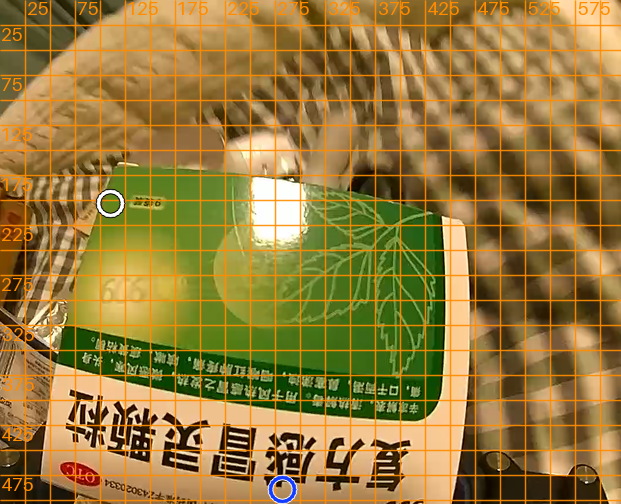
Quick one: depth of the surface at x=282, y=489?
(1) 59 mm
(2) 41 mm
(1)

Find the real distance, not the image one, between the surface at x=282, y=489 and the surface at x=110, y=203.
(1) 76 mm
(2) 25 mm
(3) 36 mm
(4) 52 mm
(1)

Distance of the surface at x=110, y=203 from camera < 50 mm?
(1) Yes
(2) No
(2)

